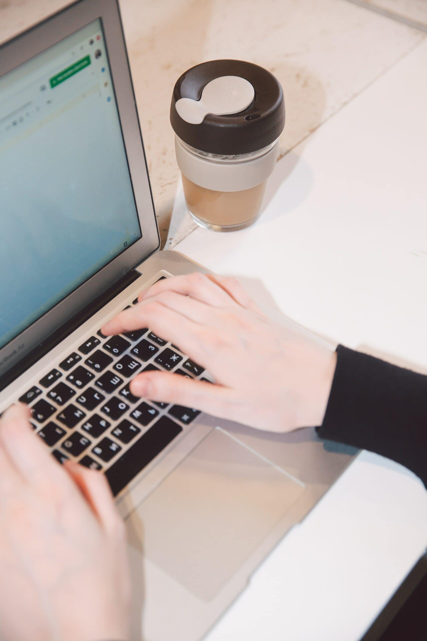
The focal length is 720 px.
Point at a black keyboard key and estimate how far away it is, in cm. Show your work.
Location: (141, 453)
Endpoints: (109, 484), (173, 422)
Size in pixels = √((173 − 109)² + (484 − 422)²) = 89 px
True size ≈ 5.9 cm
Distance = focal length × true size ÷ size in pixels = 720 × 5.9 ÷ 89 = 47.7 cm
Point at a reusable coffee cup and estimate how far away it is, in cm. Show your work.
Location: (227, 140)
Endpoints: (223, 230), (229, 60)
Size in pixels = √((229 − 223)² + (230 − 60)²) = 170 px
True size ≈ 12.8 cm
Distance = focal length × true size ÷ size in pixels = 720 × 12.8 ÷ 170 = 54.2 cm
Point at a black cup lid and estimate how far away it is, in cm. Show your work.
Location: (233, 124)
Endpoints: (170, 108), (284, 113)
Size in pixels = √((284 − 170)² + (113 − 108)²) = 114 px
True size ≈ 8.4 cm
Distance = focal length × true size ÷ size in pixels = 720 × 8.4 ÷ 114 = 53.1 cm
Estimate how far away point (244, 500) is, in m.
0.462
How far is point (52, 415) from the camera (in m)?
0.481
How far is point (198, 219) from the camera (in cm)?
61.7
